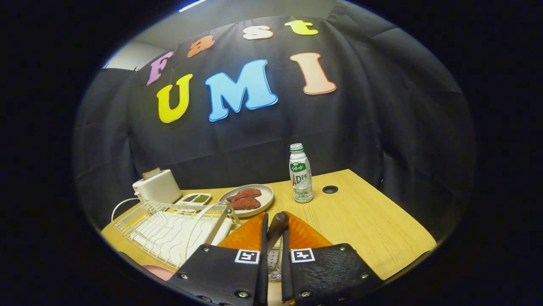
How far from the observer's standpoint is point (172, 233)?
0.259 m

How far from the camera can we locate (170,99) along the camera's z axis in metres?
0.553

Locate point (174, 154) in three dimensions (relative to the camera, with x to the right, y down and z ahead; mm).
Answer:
(-562, -29, 623)

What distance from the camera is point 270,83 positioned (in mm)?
526

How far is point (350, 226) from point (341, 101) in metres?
0.564

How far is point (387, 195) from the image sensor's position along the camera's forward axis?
21.10 inches

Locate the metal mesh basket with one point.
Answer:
[274, 266]

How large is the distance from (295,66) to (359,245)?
2.470 feet

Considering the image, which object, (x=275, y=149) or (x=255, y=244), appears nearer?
(x=255, y=244)

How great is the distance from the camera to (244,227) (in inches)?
4.15

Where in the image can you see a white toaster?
[156, 187]

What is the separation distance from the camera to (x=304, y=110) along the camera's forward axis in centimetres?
54.7

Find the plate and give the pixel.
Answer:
(155, 271)

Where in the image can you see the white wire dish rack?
(178,229)

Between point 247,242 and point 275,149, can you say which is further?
point 275,149

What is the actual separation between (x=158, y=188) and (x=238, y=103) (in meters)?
0.548

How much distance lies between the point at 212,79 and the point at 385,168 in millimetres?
1021

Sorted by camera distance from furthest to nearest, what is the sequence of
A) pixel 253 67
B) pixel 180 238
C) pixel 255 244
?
1. pixel 253 67
2. pixel 180 238
3. pixel 255 244

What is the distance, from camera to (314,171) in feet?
1.978

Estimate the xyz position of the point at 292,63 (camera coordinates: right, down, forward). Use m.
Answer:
(0.079, -0.507, 0.499)

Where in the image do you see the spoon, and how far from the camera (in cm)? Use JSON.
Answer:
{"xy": [277, 229], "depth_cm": 10.3}

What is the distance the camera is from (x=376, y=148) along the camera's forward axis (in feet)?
1.869

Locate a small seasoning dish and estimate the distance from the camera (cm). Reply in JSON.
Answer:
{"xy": [196, 199], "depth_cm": 48.8}
